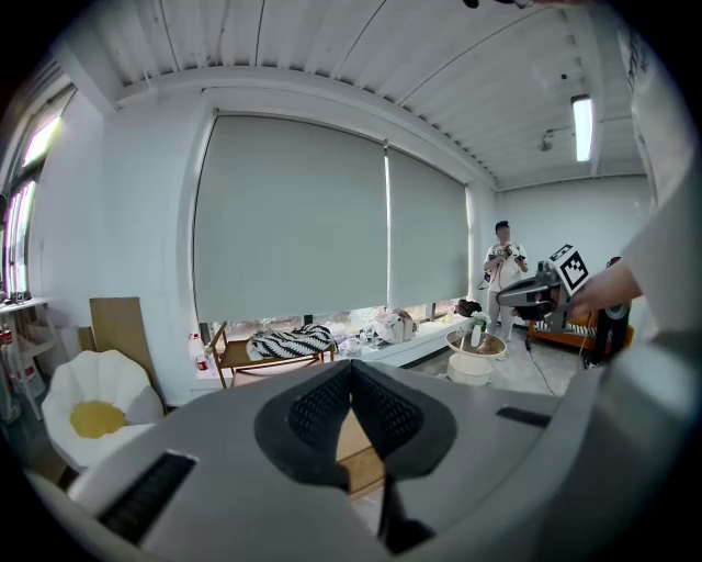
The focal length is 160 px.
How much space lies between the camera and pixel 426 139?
151.0cm

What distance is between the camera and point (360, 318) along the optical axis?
1838mm

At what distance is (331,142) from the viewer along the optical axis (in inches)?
50.96

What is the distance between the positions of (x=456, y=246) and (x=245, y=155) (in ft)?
8.961

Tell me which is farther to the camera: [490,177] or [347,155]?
[490,177]

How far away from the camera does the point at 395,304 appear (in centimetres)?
176.9

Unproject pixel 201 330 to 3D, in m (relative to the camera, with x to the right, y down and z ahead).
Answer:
(-1.224, 0.402, 1.055)

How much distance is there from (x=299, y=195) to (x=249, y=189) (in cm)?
40.8

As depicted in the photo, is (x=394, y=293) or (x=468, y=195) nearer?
(x=394, y=293)

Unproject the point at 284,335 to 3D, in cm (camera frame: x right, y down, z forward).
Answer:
(-44.9, 36.2, 104.9)

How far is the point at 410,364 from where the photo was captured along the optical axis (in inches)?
68.03

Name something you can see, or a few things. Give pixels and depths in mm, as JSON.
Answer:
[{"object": "table", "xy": [354, 435], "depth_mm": 581}]

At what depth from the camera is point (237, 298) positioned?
113.2 centimetres

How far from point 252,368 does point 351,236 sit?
1.354 meters

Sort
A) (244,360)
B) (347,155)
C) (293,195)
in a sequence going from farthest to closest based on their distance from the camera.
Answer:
1. (347,155)
2. (293,195)
3. (244,360)

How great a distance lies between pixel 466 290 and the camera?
2.403 meters

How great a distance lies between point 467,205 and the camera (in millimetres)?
2291

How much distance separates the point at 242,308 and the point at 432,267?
2.088 meters
